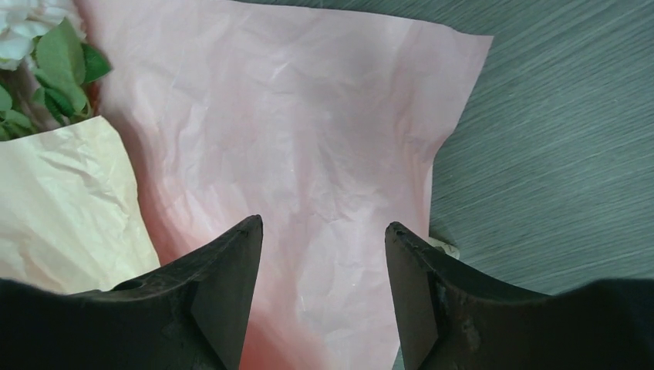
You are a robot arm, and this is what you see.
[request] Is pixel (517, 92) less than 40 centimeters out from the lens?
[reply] Yes
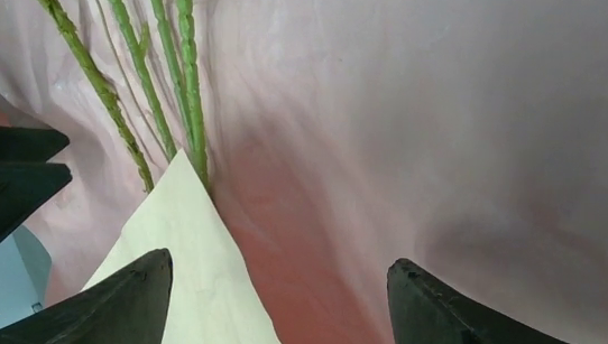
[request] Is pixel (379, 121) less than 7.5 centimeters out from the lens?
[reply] No
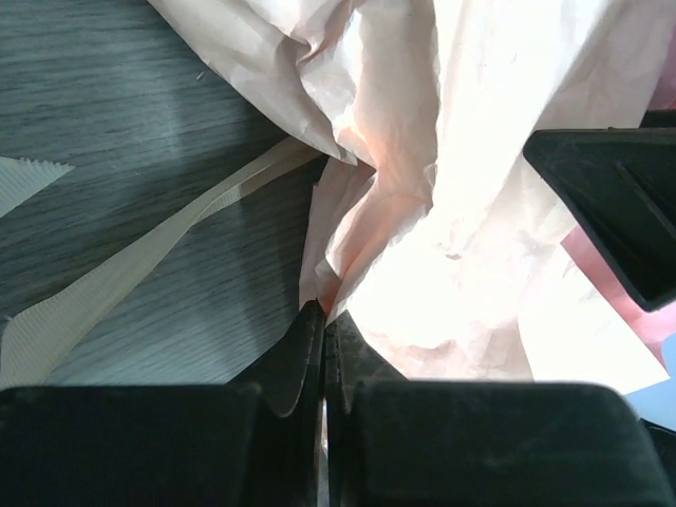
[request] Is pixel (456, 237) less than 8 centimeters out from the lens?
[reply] No
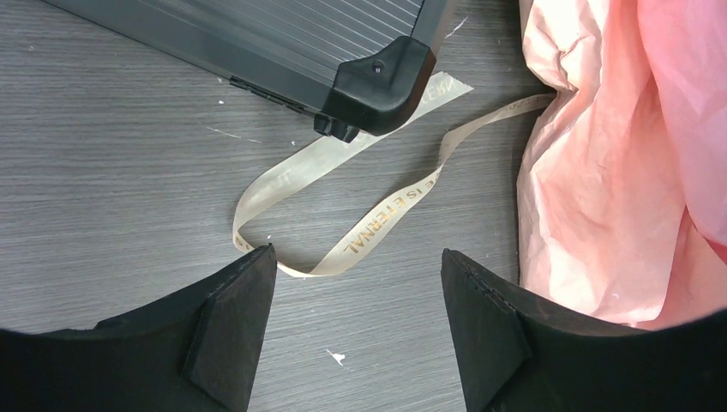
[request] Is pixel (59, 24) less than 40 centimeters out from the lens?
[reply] Yes
